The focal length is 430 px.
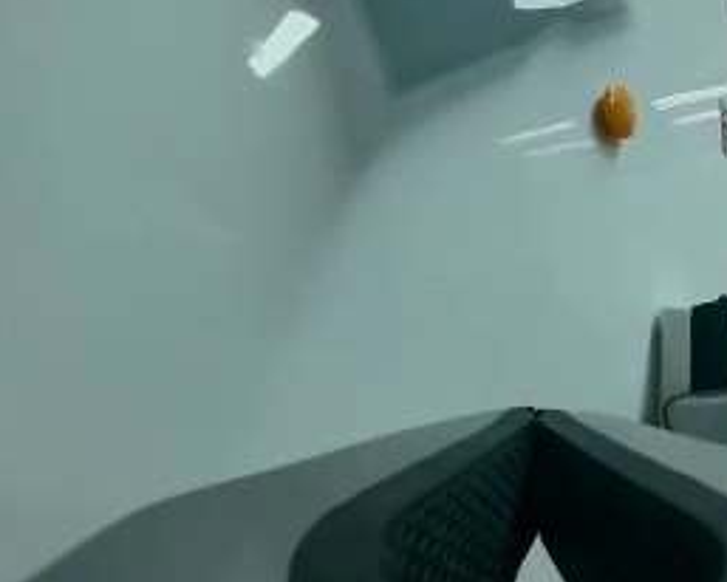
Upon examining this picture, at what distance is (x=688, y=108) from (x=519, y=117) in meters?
0.198

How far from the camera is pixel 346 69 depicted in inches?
4.62

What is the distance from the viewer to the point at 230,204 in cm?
10.9

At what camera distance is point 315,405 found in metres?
0.122

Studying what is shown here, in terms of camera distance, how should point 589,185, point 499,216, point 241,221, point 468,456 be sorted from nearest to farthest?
point 468,456 < point 241,221 < point 499,216 < point 589,185

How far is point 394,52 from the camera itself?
123 mm

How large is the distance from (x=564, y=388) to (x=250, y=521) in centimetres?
13.8

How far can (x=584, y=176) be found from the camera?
16.8cm

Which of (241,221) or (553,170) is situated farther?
(553,170)

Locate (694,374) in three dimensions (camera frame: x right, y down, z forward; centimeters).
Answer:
(18.1, 5.8, 19.7)

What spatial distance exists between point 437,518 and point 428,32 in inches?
5.41

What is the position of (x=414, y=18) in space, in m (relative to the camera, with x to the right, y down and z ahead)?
(0.011, -0.089, 0.124)

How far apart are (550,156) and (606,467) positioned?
0.127 m

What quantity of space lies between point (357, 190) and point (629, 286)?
15.3 centimetres

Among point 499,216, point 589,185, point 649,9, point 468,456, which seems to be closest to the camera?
point 468,456

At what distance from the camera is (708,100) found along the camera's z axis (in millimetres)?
250

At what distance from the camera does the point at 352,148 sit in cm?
12.0

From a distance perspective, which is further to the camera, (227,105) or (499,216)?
(499,216)

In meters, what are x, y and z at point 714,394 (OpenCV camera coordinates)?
(0.176, 0.065, 0.176)

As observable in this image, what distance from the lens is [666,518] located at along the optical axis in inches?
2.33

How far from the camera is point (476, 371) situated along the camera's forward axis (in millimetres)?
146

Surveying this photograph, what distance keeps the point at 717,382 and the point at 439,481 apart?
214 millimetres

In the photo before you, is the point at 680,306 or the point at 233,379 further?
the point at 680,306
